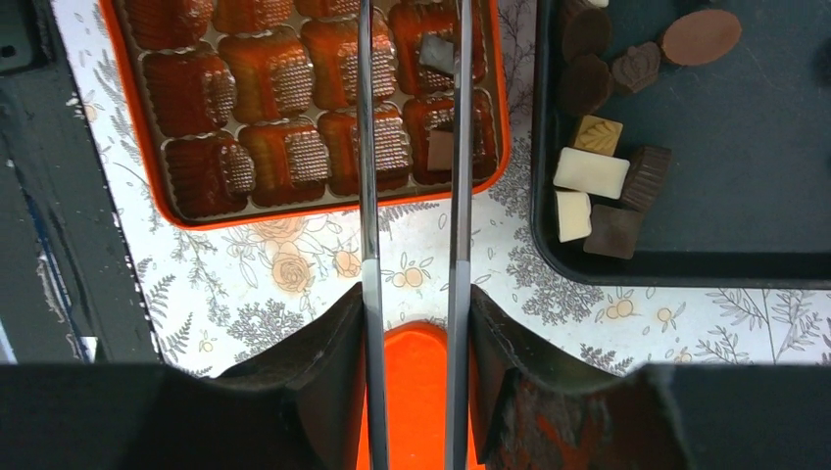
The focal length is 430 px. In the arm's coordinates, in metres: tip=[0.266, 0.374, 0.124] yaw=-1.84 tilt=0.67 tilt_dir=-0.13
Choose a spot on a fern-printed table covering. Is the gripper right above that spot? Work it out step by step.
Fern-printed table covering: pixel (240, 283)
Going straight down, the gripper lands at: (440, 229)
Error right in the picture ≈ -0.137 m
Error up in the picture ≈ -0.040 m
Picture right, in the arm's axes = (cos(yaw), sin(yaw)) = (cos(-1.84), sin(-1.84)) = (-0.266, -0.964)
Picture up, in the arm's axes = (-sin(yaw), cos(yaw)) = (0.964, -0.266)
Move = error right × picture right + error up × picture up = -0.137 × (-0.266, -0.964) + (-0.040) × (0.964, -0.266) = (-0.002, 0.143) m
New position = tip + move = (0.266, 0.374) + (-0.002, 0.143) = (0.264, 0.517) m
Distance to move = √((-0.002)² + 0.143²) = 0.143 m
Lined up (within 0.02 m)? 0.143 ≥ 0.02, so no
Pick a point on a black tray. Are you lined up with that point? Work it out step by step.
Black tray: pixel (737, 225)
Going straight down, the gripper lands at: (440, 229)
Error right in the picture ≈ 0.171 m
Error up in the picture ≈ 0.005 m
Picture right, in the arm's axes = (cos(yaw), sin(yaw)) = (cos(-1.84), sin(-1.84)) = (-0.266, -0.964)
Picture up, in the arm's axes = (-sin(yaw), cos(yaw)) = (0.964, -0.266)
Move = error right × picture right + error up × picture up = 0.171 × (-0.266, -0.964) + 0.005 × (0.964, -0.266) = (-0.041, -0.166) m
New position = tip + move = (0.266, 0.374) + (-0.041, -0.166) = (0.225, 0.208) m
Distance to move = √((-0.041)² + (-0.166)²) = 0.171 m
Lined up (within 0.02 m)? 0.171 ≥ 0.02, so no
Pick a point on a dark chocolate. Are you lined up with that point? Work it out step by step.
Dark chocolate: pixel (615, 222)
Going straight down, the gripper lands at: (440, 229)
Error right in the picture ≈ 0.096 m
Error up in the picture ≈ 0.008 m
Picture right, in the arm's axes = (cos(yaw), sin(yaw)) = (cos(-1.84), sin(-1.84)) = (-0.266, -0.964)
Picture up, in the arm's axes = (-sin(yaw), cos(yaw)) = (0.964, -0.266)
Move = error right × picture right + error up × picture up = 0.096 × (-0.266, -0.964) + 0.008 × (0.964, -0.266) = (-0.018, -0.095) m
New position = tip + move = (0.266, 0.374) + (-0.018, -0.095) = (0.248, 0.279) m
Distance to move = √((-0.018)² + (-0.095)²) = 0.097 m
Lined up (within 0.02 m)? 0.097 ≥ 0.02, so no
